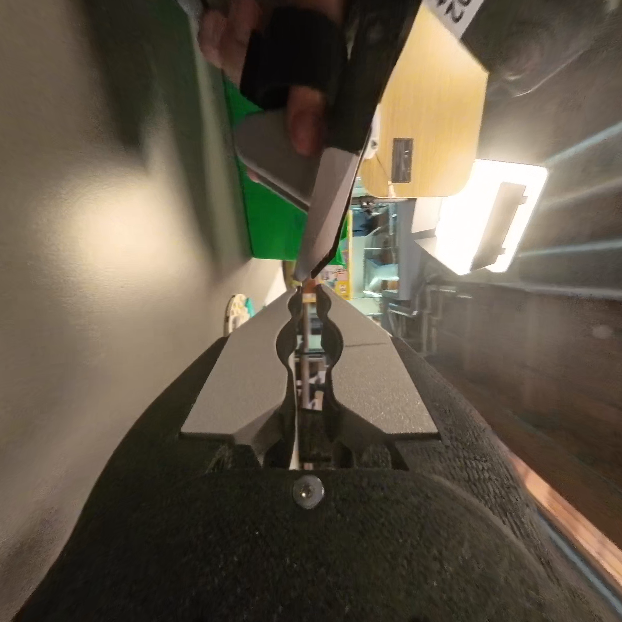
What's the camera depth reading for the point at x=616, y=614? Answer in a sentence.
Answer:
It's roughly 166 cm from the lens.
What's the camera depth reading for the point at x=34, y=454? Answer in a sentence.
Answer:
It's roughly 7 cm from the lens.
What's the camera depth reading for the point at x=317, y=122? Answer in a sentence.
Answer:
It's roughly 11 cm from the lens.
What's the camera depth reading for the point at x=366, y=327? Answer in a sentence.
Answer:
It's roughly 10 cm from the lens.
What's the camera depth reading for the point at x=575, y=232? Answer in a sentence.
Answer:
It's roughly 215 cm from the lens.
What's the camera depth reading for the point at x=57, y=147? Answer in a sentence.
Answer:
It's roughly 7 cm from the lens.
